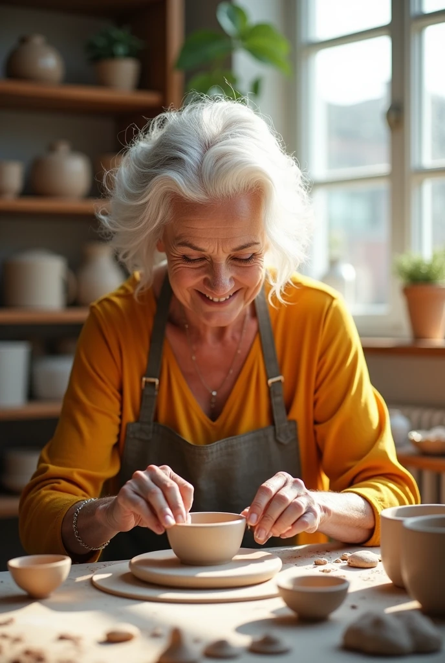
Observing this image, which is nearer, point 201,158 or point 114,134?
point 201,158

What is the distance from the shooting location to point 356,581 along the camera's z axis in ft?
4.08

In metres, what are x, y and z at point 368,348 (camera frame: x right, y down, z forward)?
(0.52, 0.06, 3.12)

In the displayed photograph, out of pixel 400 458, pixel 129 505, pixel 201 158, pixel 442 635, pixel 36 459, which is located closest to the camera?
pixel 442 635

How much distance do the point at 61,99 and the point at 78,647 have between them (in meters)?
2.75

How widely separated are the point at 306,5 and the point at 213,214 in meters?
2.39

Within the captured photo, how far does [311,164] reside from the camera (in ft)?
12.2

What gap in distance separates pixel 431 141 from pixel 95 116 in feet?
4.72

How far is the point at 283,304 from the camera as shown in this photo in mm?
1929

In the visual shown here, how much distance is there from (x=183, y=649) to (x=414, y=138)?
269cm

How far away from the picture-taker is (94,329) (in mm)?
1913

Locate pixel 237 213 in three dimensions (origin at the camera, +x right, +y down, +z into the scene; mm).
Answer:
(27, -222, 1652)

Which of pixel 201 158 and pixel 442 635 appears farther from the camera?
pixel 201 158

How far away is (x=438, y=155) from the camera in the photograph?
326 centimetres

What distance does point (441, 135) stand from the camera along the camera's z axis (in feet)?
10.6

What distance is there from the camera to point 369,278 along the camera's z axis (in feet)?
11.5

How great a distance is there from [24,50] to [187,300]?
1929 millimetres

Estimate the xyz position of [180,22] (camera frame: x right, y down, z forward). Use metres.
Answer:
(-0.17, -1.23, 3.48)

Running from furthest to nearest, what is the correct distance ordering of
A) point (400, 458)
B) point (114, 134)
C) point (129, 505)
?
point (114, 134), point (400, 458), point (129, 505)

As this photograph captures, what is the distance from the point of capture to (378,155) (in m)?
3.46

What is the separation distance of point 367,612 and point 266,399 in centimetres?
87

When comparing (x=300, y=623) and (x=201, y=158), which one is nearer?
(x=300, y=623)

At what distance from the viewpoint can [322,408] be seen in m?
1.84
